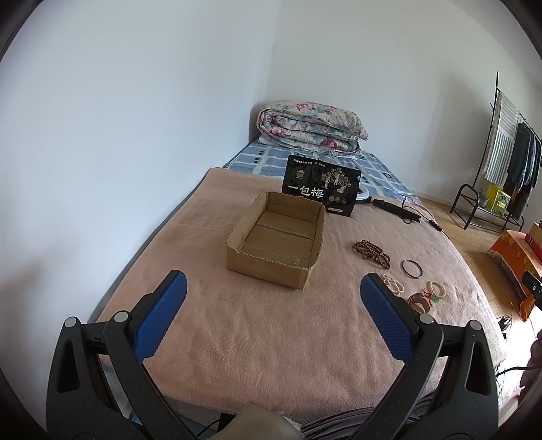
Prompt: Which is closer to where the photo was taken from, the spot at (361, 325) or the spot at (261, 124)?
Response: The spot at (361, 325)

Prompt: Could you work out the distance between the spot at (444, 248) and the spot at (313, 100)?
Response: 152.4 centimetres

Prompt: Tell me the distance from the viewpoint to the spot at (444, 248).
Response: 53.8 centimetres

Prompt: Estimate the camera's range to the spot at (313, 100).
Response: 157.3 centimetres

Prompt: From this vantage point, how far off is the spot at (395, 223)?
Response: 64.8 centimetres

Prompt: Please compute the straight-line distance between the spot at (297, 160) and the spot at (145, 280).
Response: 52.3 centimetres

